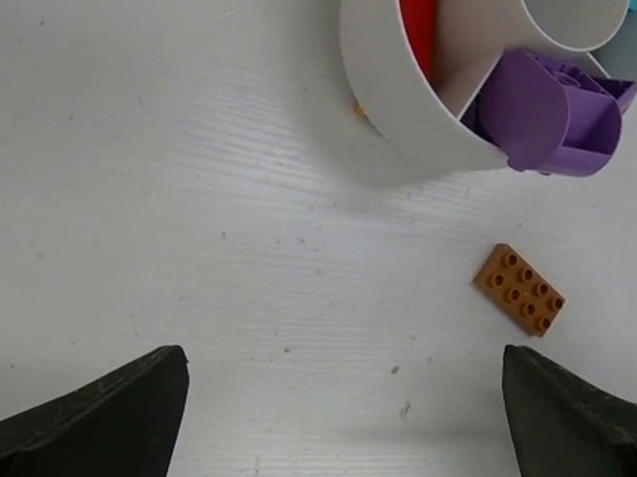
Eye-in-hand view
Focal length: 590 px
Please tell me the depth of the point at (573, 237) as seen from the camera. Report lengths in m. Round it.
0.40 metres.
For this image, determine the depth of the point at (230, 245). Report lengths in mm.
326 millimetres.
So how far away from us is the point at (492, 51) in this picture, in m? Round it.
0.27 metres.
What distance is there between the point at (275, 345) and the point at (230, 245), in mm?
62 millimetres.
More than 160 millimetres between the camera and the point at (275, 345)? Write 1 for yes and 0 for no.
1
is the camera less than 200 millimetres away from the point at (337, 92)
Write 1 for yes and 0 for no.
0
